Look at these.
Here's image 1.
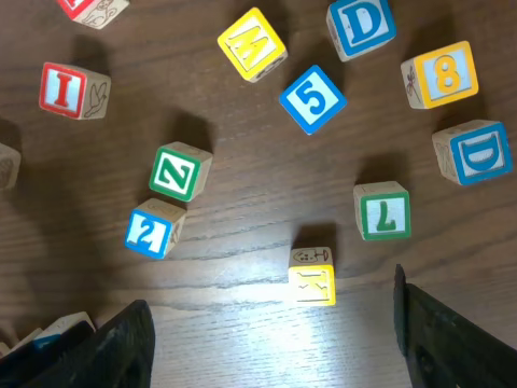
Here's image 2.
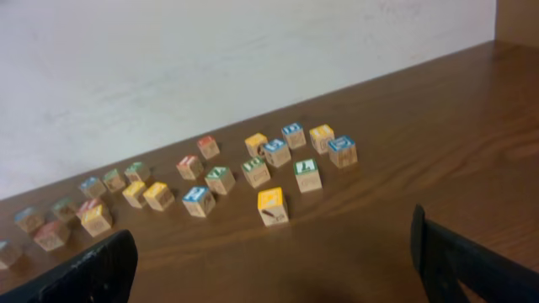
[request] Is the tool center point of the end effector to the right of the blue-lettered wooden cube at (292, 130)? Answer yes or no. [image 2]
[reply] no
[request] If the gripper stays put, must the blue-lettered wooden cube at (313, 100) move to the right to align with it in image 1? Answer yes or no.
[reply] no
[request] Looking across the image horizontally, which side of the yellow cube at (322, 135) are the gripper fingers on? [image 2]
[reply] left
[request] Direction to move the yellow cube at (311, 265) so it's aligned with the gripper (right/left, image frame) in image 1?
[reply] left
